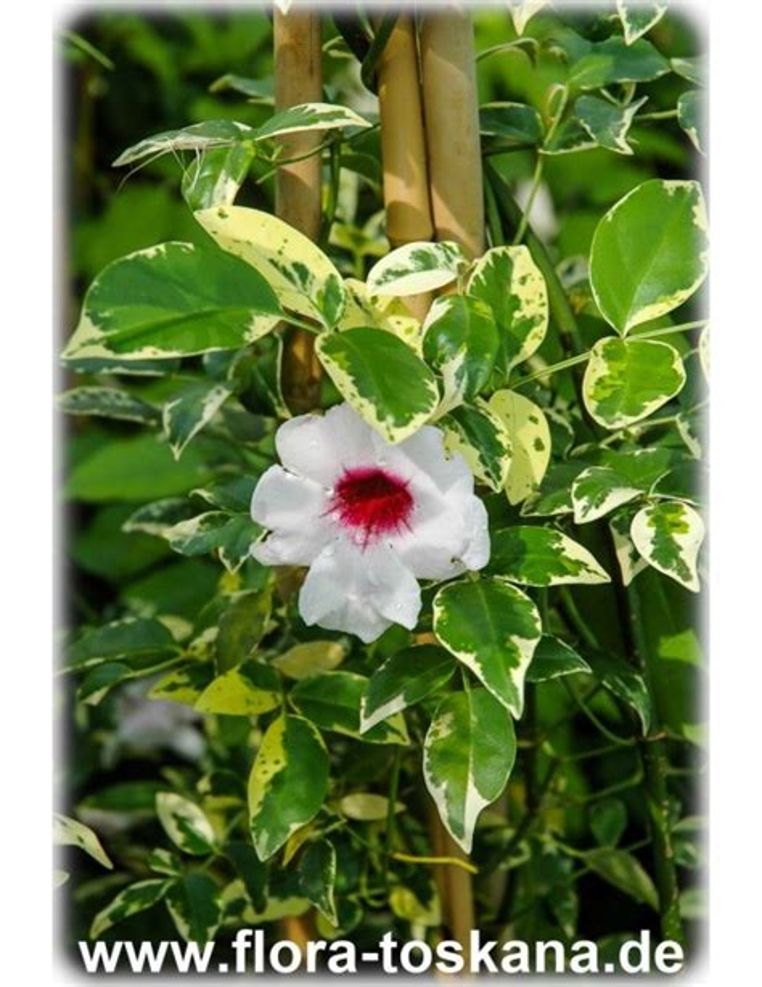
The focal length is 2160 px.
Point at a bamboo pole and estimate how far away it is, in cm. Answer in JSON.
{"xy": [404, 145], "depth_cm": 65.7}
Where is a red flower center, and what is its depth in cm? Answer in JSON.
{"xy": [372, 502], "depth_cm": 60.9}
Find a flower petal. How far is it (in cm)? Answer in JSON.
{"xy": [359, 590], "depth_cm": 60.5}
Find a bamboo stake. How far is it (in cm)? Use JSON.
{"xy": [299, 180], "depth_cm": 67.0}
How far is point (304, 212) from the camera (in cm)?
67.3
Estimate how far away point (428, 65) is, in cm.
65.5
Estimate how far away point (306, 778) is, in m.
0.670
